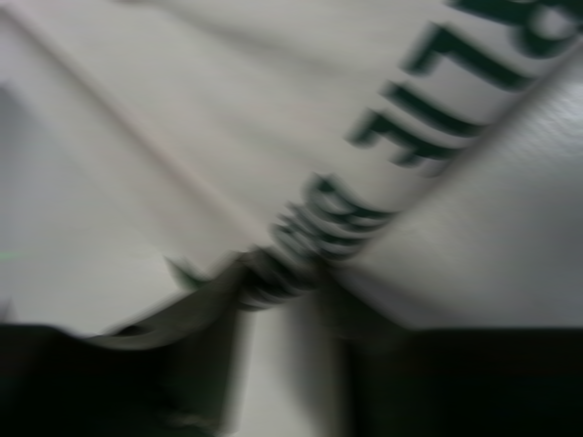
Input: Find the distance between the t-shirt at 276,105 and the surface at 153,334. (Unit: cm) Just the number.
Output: 7.9
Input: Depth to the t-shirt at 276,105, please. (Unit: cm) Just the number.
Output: 12.2
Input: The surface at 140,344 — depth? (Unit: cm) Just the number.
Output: 6.1
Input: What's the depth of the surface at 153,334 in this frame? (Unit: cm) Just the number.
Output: 7.1
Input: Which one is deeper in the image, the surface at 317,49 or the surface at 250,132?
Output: surface at 250,132
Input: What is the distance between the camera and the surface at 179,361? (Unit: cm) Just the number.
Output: 6.1
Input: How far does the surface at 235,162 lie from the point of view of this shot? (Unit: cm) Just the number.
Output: 13.9
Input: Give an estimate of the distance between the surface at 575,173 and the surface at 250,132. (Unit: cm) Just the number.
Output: 9.7
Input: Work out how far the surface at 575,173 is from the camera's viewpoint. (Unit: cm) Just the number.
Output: 10.2
